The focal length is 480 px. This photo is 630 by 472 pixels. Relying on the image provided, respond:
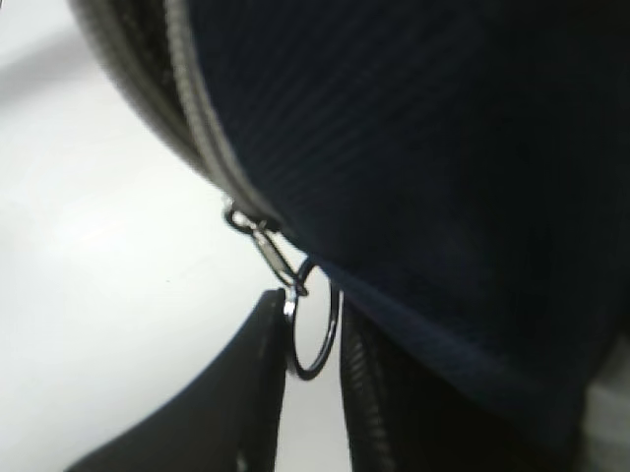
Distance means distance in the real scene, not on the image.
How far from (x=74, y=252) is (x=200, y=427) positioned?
23.8 cm

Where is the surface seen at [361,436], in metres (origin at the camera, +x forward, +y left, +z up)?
(0.085, -0.008, -0.038)

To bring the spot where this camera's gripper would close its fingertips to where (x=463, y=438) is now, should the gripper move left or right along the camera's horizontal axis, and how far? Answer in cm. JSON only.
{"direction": "right", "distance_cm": 2.0}

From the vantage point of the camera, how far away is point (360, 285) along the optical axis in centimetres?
8.9

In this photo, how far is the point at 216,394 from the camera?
7.4 centimetres

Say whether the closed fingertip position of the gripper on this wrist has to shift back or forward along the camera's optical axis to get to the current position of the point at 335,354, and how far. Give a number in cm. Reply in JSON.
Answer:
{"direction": "forward", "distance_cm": 6.7}

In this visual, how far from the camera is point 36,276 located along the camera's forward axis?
26.7 centimetres

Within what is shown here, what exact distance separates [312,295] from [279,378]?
107 millimetres

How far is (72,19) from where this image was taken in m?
0.481

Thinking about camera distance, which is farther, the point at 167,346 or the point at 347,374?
the point at 167,346

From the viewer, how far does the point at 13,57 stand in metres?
0.469

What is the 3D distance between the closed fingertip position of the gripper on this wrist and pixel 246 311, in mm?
97

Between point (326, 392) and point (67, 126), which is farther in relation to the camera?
point (67, 126)

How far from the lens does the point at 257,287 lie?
21.8cm

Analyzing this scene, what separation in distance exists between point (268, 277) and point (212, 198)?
0.223ft

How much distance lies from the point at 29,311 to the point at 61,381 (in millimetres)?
54

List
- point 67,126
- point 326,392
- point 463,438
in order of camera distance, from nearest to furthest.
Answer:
point 463,438
point 326,392
point 67,126

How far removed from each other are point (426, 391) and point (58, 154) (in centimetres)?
33.5

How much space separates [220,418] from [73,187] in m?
0.284

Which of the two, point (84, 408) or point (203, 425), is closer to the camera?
point (203, 425)

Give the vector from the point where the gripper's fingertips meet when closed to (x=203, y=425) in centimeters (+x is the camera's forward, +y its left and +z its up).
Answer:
(-5.5, 1.4, -0.3)

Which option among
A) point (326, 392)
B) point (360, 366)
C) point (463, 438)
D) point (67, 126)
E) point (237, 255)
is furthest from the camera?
point (67, 126)

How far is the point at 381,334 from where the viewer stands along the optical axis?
0.303 ft

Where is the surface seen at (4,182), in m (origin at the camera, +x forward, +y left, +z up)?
(0.336, 0.216, 0.025)

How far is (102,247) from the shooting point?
0.872ft

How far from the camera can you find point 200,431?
6.4 centimetres

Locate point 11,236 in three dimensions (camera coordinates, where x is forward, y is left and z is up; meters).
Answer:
(0.296, 0.186, -0.011)
